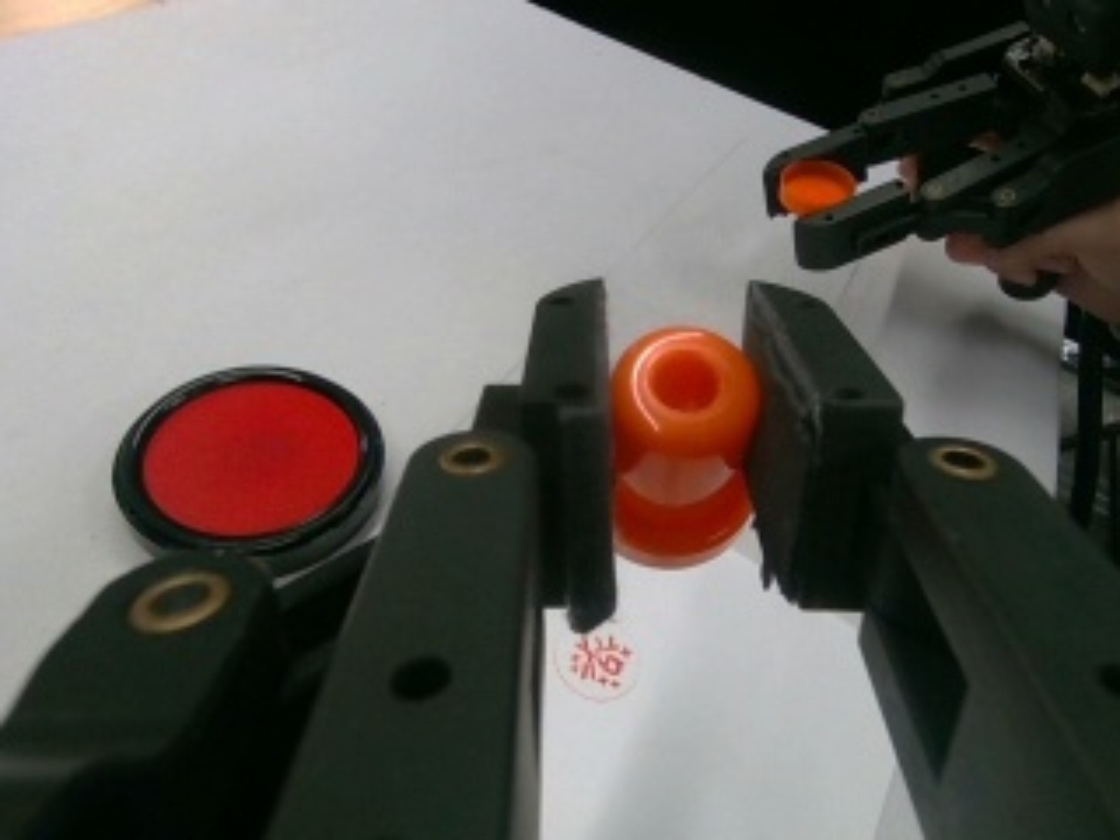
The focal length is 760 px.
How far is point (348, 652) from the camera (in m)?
0.048
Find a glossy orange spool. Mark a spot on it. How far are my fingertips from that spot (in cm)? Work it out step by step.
Where the fingertips would meet: pixel (656, 387), depth: about 10.8 cm
Glossy orange spool: pixel (687, 397), depth: about 9.5 cm
Forward = object depth - fingertip depth = 9.5 - 10.8 = -1.3 cm
Right of the fingertips: about 0.3 cm
Down from the fingertips: about 0.2 cm
Straight-line distance = sqrt(forward^2 + right^2 + down^2) = sqrt((-1.3)^2 + 0.3^2 + 0.2^2) = 1.3 cm
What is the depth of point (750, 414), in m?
0.093
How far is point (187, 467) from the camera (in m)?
0.203
